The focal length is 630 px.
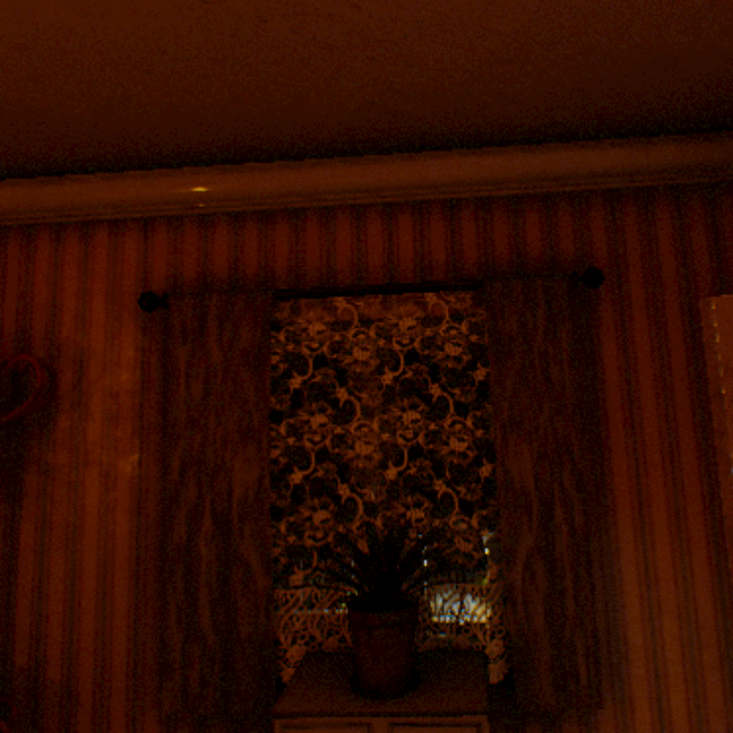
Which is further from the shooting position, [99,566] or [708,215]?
[99,566]

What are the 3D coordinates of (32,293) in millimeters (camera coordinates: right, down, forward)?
(-1736, -402, 3422)

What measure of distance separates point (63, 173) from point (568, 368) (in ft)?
9.02

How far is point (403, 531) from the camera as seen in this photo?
2.84 metres

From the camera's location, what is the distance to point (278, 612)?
17854mm

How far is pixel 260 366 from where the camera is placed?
3097 millimetres

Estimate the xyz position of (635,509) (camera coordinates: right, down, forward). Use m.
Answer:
(1.26, 0.66, 2.93)

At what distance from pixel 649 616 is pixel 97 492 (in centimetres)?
269

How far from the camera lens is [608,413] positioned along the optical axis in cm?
297

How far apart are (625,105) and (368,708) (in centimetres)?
262

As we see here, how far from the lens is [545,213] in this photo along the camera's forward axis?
3.04 meters

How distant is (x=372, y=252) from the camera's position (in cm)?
317

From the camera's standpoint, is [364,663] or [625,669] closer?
[364,663]

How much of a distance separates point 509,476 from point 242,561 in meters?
1.29

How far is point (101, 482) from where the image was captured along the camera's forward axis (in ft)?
10.9

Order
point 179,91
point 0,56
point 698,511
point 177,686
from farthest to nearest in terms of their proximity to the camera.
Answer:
point 177,686
point 698,511
point 179,91
point 0,56

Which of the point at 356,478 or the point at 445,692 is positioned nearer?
the point at 445,692

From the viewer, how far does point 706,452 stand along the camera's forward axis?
2.89 m

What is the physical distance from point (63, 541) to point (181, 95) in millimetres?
2231

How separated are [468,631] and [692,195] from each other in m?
2.65

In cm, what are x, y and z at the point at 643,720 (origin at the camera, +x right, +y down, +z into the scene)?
(124, 155, 290)

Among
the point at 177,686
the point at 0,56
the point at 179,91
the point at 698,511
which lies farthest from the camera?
the point at 177,686

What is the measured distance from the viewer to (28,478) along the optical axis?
337 centimetres
